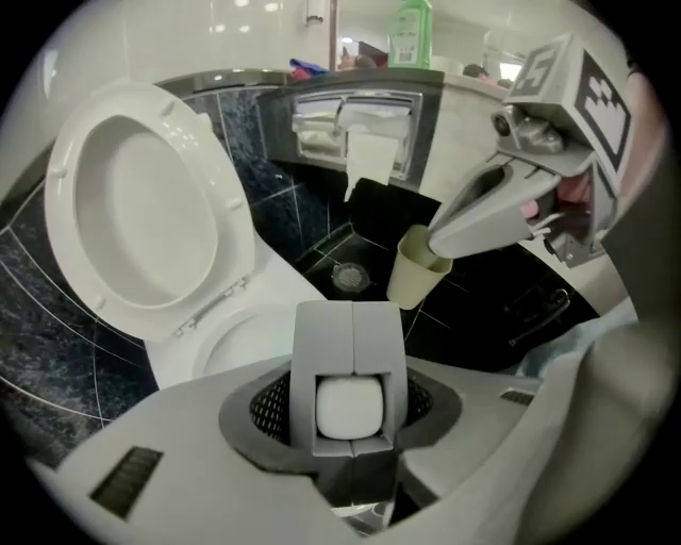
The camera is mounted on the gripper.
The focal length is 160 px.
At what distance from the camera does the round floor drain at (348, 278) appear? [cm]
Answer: approx. 87.1 cm
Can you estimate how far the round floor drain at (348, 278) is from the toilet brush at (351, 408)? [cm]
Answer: approx. 80.8 cm
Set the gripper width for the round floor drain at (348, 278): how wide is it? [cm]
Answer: approx. 20.4 cm
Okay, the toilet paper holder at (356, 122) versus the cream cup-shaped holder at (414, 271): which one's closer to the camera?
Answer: the toilet paper holder
